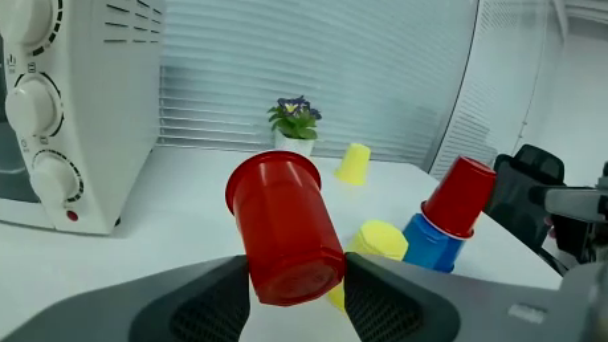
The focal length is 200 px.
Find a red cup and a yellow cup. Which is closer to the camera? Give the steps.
Red cup: pixel (294, 255), depth ≈ 8.4 cm
Yellow cup: pixel (350, 171), depth ≈ 41.8 cm
Depths: 8.4 < 41.8
Closer: red cup
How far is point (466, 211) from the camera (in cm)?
17.0
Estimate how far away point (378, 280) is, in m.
0.067
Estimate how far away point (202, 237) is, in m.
0.210
